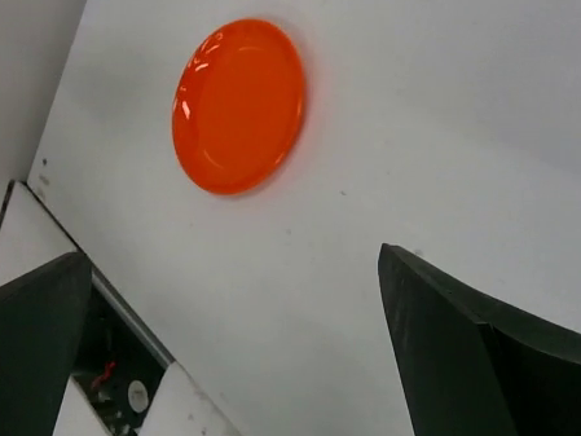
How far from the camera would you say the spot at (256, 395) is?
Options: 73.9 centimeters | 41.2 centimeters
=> 41.2 centimeters
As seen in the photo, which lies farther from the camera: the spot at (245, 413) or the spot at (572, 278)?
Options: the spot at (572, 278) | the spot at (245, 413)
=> the spot at (245, 413)
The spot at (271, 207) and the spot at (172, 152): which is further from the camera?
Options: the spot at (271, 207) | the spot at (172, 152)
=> the spot at (172, 152)
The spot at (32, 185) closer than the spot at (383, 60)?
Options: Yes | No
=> No
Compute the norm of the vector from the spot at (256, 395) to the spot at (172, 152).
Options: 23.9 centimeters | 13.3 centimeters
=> 23.9 centimeters
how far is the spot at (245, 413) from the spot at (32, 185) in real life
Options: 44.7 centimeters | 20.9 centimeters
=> 44.7 centimeters
